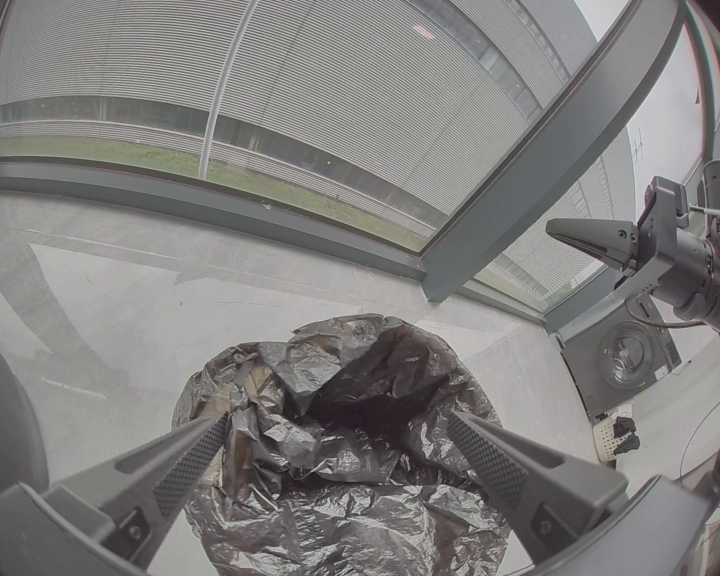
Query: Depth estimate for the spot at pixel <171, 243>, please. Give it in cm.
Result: It's roughly 36.2 cm from the lens.
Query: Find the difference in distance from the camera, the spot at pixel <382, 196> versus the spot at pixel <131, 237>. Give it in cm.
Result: My estimate is 28.4 cm.
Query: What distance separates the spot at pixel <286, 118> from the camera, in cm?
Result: About 40.0 cm from the camera.
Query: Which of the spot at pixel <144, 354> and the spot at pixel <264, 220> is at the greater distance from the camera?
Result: The spot at pixel <264, 220> sits farther back.
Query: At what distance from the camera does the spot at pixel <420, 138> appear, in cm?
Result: 49.2 cm, roughly.
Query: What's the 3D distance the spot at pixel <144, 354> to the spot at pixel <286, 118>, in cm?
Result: Around 49.8 cm.
